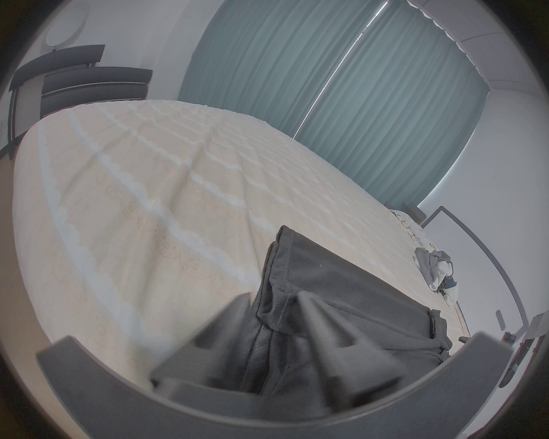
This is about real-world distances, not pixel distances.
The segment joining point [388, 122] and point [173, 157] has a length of 71.4 in.
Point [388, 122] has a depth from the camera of 42.5 in.
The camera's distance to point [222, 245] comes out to 5.1 in.
